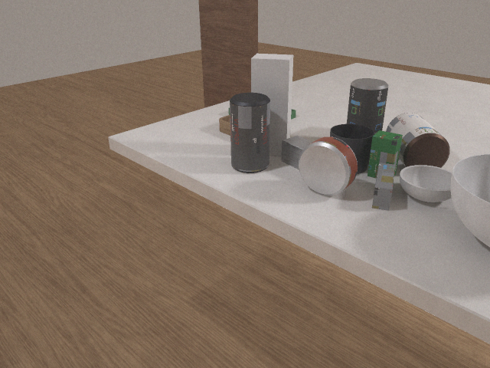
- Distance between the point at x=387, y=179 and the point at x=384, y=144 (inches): 3.0
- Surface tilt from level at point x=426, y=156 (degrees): 90
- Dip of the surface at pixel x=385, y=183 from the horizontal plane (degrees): 0
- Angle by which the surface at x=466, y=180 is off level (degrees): 71
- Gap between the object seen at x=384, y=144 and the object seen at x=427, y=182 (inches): 0.8
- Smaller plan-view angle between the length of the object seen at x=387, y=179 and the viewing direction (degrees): 19
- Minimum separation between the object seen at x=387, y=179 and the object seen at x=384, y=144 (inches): 0.3
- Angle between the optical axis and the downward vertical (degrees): 63
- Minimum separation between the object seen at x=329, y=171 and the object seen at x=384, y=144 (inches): 2.7
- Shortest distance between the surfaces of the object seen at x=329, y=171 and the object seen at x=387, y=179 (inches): 1.1
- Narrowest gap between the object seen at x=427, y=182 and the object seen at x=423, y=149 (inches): 0.9
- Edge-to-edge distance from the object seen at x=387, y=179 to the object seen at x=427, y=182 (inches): 0.3
